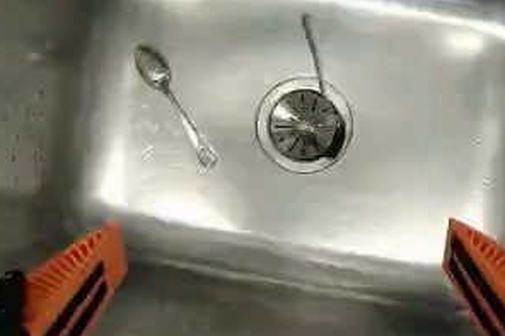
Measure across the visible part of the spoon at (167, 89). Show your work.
Real size ≈ 16.1 cm
Endpoints: (138, 45), (215, 162)
Apparent size = √((215 − 138)² + (162 − 45)²) = 140 px
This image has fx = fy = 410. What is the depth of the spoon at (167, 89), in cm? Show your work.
Depth = focal length × real size / apparent size = 410 × 16.1 / 140 = 47.2 cm
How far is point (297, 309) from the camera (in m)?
0.402
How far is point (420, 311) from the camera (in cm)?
44.8
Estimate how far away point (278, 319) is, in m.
0.376
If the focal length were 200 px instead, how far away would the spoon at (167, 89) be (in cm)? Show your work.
Depth = focal length × real size / apparent size = 200 × 16.1 / 140 = 23.0 cm
